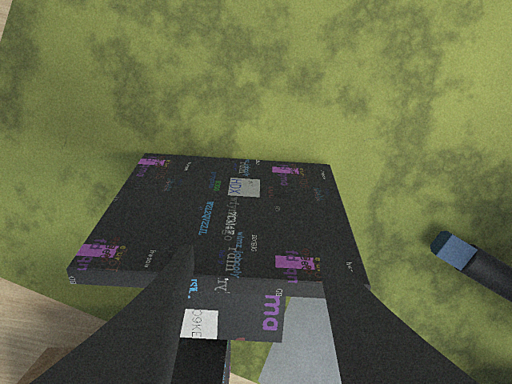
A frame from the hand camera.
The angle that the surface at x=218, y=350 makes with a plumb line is 0 deg.
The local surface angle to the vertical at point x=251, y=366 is 90 deg.
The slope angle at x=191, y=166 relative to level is 73 deg.
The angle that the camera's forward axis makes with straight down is 14 deg.
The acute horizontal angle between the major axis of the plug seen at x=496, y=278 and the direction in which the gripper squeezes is 31 deg.
